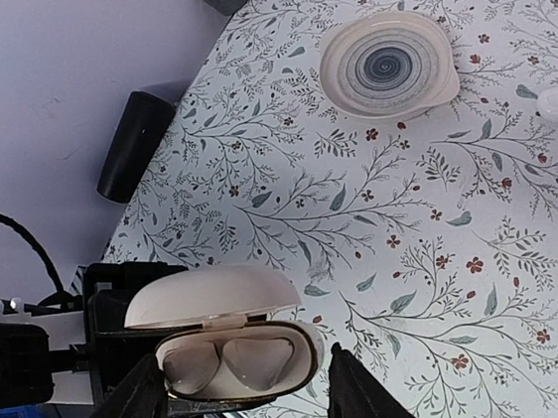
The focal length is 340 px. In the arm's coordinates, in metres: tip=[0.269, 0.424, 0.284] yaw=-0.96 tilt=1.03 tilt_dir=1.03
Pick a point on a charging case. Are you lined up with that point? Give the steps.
Charging case: pixel (221, 304)
Spot straight below the gripper: (246, 369)
Error right in the image ≈ 0.008 m, ignoring height (the point only appears left of the landing spot because of the viewpoint)
Error up in the image ≈ 0.017 m
Image right, in the arm's axes = (cos(yaw), sin(yaw)) = (cos(-0.96), sin(-0.96)) = (0.574, -0.819)
Image up, in the arm's axes = (-sin(yaw), cos(yaw)) = (0.819, 0.574)
Move = error right × image right + error up × image up = 0.008 × (0.574, -0.819) + 0.017 × (0.819, 0.574) = (0.019, 0.003) m
New position = tip + move = (0.269, 0.424) + (0.019, 0.003) = (0.288, 0.427) m
Length of the move = √(0.019² + 0.003²) = 0.019 m
Lined up (within 0.02 m)? 0.019 < 0.02, so yes
